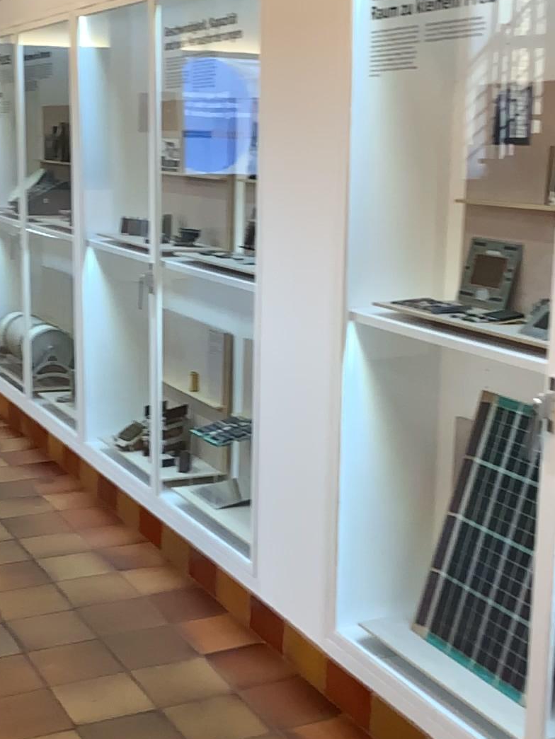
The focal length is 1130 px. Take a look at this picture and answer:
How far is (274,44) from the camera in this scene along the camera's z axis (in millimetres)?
3254

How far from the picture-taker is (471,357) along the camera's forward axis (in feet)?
9.27

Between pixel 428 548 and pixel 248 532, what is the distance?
756mm

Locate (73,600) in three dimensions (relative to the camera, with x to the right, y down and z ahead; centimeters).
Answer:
(-71, 81, 393)

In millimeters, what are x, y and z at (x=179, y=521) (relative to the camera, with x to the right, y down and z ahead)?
(-376, 580, 4301)

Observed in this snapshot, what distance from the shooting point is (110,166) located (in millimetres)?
4756

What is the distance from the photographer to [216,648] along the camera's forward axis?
3.62 meters

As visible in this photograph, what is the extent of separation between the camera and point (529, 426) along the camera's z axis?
292 centimetres

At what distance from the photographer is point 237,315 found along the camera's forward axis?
13.2ft

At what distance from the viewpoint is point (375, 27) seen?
3.14 meters

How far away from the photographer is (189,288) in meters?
4.17

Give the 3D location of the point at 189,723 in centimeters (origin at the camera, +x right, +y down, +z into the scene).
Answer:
(-25, 99, 317)

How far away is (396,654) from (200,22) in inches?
104

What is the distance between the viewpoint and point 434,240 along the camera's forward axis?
3289 millimetres
